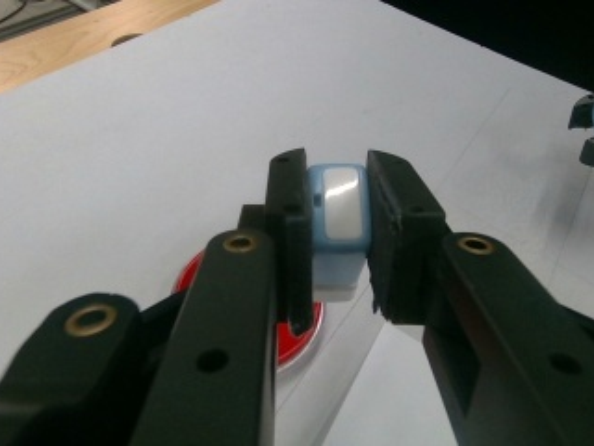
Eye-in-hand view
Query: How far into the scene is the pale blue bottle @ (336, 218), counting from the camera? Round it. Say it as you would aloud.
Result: ten centimetres
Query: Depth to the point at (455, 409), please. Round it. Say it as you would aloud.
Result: seven centimetres
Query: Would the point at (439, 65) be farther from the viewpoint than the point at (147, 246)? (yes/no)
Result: yes
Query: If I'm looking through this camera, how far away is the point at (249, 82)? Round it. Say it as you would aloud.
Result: thirty-four centimetres
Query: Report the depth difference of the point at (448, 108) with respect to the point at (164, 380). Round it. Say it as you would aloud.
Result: thirty-one centimetres
